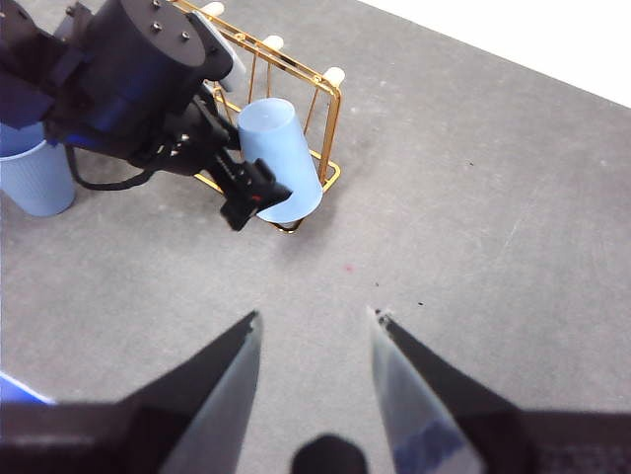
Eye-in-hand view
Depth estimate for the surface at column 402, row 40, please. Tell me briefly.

Estimated at 76.4 centimetres.

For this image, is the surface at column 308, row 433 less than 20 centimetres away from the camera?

No.

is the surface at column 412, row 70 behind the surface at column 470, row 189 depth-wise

Yes.

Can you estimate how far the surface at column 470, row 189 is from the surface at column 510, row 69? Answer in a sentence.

It's about 30.2 centimetres.

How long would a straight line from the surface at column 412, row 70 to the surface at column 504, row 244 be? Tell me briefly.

approx 33.3 centimetres

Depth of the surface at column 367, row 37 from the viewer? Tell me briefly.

75.4 centimetres from the camera.

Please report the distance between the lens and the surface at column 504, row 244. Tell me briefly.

56.5 centimetres or so.

